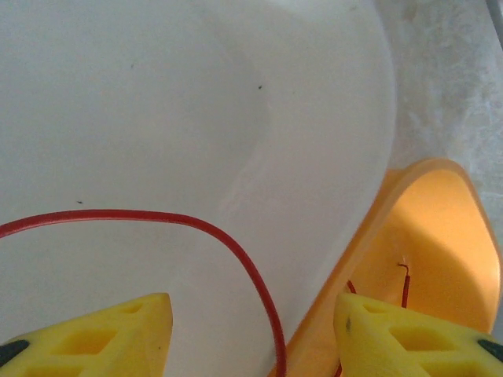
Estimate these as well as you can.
**Question:** After a horizontal flip (left swapped with right), which half of the image would the part of the orange tray at (440, 228) be in, left or right?
**Answer:** left

**Question:** If you stood where the camera is, facing the same way, which way, left or right, would you turn your head to look straight at the orange tray at (440, 228)?
**Answer:** right

